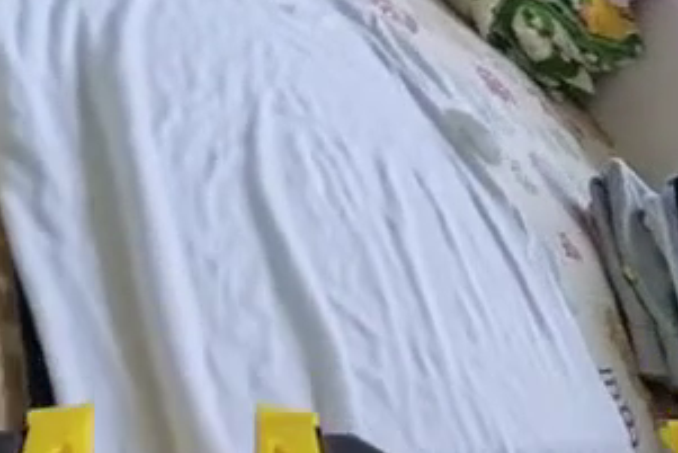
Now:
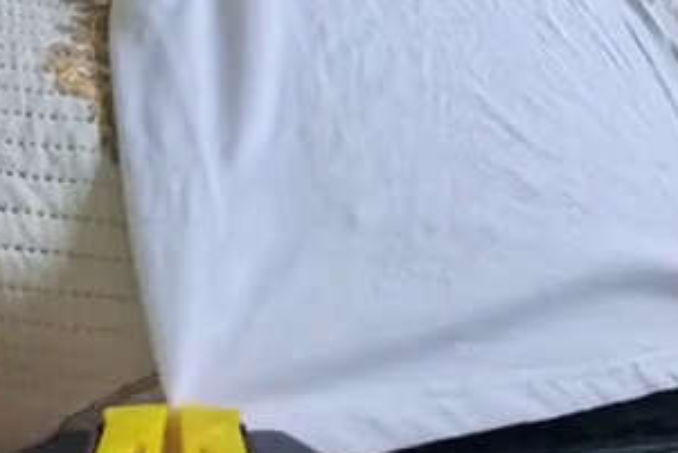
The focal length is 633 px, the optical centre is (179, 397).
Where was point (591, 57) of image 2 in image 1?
[447, 253]
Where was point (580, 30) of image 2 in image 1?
[436, 225]
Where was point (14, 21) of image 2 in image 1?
out of view
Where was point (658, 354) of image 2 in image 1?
out of view
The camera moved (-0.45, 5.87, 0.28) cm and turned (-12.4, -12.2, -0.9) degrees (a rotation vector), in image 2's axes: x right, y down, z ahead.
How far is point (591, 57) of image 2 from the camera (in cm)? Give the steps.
In image 1: (447, 253)
Lens distortion: too large to triangulate
Depth by eye ~ 41.9 cm
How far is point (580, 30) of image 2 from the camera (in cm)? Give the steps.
In image 1: (436, 225)
Lens distortion: too large to triangulate
Depth by eye ~ 42.7 cm
